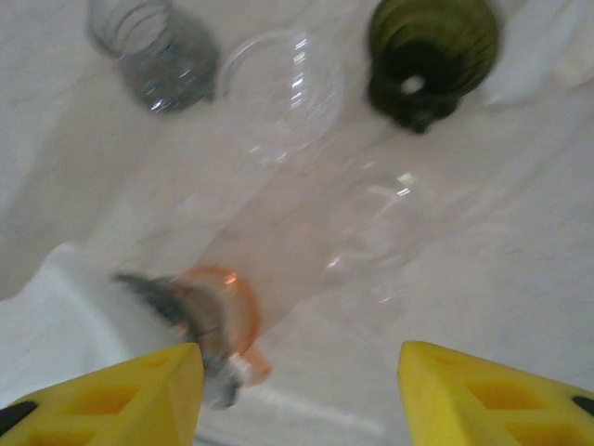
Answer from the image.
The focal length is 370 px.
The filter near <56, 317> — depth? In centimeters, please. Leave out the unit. 18.9
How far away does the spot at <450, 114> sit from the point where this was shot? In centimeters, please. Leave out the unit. 35.6
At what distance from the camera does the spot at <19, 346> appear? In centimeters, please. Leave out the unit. 19.0
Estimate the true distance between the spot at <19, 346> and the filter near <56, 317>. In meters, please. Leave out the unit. 0.025
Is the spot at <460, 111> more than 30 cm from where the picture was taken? Yes
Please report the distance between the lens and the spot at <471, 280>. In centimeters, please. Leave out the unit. 34.6
